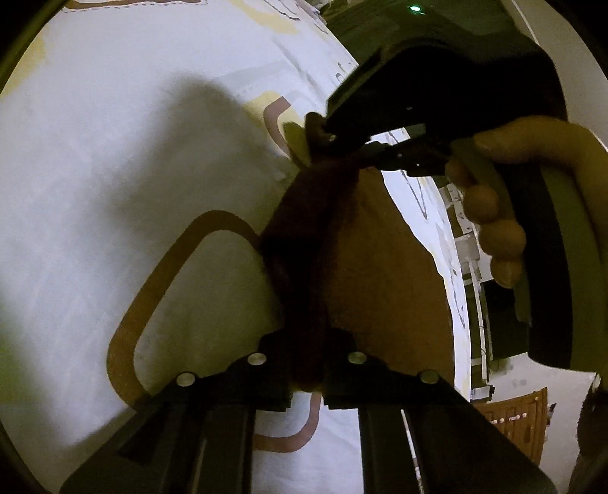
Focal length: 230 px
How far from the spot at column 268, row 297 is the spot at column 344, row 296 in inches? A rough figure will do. About 2 inches
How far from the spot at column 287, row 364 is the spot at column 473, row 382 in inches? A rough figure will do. About 79 inches
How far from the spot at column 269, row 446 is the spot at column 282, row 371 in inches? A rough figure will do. About 2 inches
